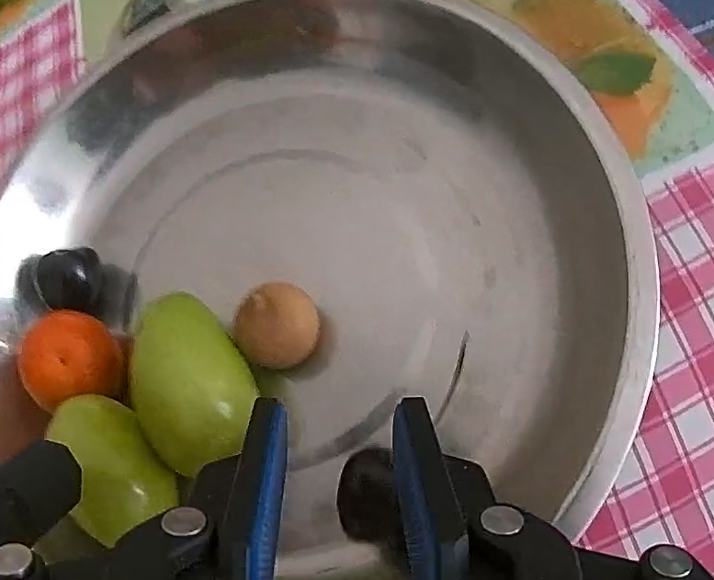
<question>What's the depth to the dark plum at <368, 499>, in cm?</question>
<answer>15 cm</answer>
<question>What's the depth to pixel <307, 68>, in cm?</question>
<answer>21 cm</answer>
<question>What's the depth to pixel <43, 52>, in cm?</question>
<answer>26 cm</answer>
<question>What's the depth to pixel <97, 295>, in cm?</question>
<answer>20 cm</answer>
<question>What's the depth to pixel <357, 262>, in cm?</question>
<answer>19 cm</answer>
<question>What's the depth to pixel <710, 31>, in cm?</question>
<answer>18 cm</answer>
